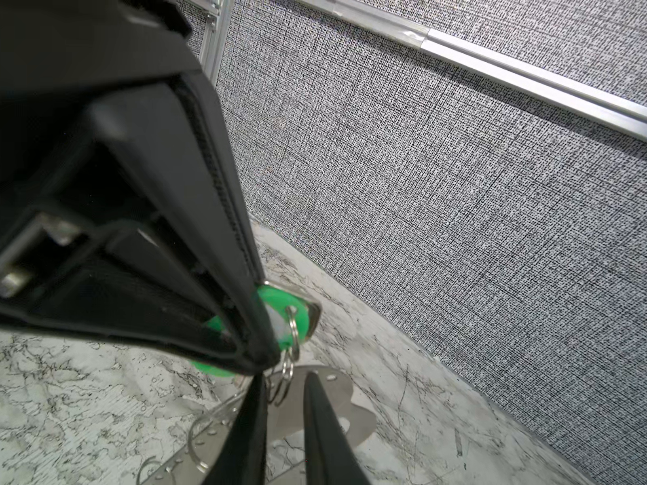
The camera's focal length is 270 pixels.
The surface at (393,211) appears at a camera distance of 62.0 centimetres.
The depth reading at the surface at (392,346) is 57.4 centimetres.
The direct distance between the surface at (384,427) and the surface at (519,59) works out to 57.5 centimetres.
